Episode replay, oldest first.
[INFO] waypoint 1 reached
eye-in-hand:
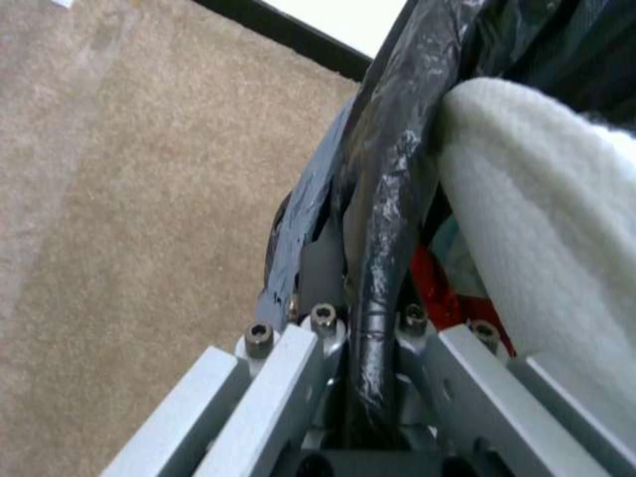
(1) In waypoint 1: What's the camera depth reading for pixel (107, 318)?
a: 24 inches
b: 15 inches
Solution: b
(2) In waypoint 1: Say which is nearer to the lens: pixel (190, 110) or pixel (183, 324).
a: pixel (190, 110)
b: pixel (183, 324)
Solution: b
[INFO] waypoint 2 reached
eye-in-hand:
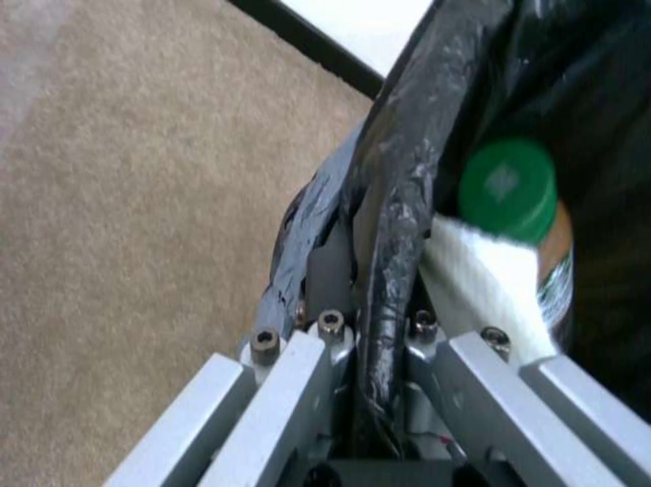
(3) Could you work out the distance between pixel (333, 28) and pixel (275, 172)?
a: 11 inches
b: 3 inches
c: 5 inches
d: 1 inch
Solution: a
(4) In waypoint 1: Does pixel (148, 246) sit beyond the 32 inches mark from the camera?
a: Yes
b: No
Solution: b
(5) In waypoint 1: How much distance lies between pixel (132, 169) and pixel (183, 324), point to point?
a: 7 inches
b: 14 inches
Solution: a
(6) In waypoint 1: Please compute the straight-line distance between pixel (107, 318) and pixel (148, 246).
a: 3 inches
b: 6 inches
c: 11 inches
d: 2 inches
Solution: a
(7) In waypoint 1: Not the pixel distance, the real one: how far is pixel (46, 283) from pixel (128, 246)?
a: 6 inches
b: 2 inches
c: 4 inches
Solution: c
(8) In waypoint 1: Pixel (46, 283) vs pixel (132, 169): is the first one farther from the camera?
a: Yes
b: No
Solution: b
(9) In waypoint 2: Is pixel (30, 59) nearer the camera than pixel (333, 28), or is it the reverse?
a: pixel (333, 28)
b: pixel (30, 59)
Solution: b
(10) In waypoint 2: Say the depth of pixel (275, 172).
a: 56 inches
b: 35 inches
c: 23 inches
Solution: c
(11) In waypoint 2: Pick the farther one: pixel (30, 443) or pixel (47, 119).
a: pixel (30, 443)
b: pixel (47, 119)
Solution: b
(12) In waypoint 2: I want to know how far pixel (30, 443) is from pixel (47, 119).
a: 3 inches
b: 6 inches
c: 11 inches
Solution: c
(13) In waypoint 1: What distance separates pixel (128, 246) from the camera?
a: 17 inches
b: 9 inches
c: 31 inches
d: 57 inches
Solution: a
